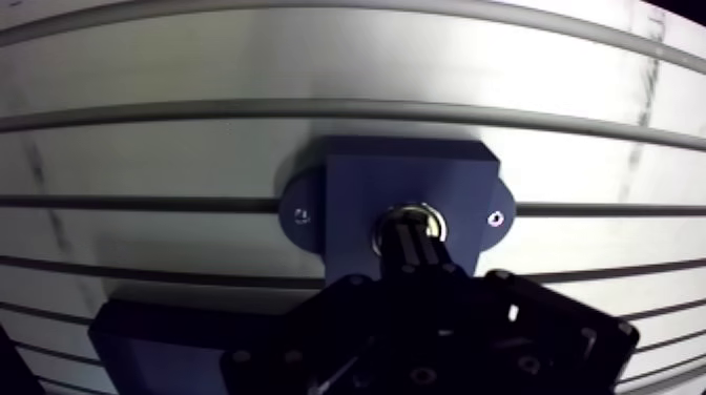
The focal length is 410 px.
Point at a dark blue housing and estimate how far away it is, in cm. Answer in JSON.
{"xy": [405, 173], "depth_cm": 16.7}
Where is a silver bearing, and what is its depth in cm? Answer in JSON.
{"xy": [435, 221], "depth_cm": 17.5}
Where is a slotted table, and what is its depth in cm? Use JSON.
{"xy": [210, 137], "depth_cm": 18.1}
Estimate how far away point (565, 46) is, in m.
0.160
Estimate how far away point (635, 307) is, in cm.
24.8
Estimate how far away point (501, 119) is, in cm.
18.3
